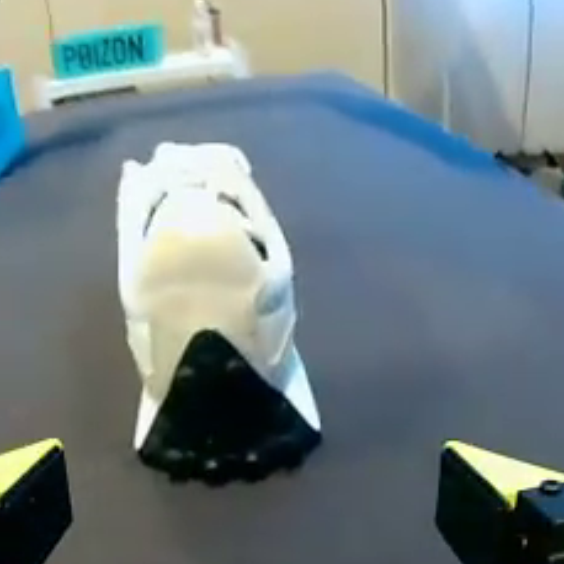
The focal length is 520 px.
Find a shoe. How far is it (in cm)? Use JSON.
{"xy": [203, 267], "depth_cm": 19.9}
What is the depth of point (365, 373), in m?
0.294
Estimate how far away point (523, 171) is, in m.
2.449
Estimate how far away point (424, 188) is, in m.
0.523
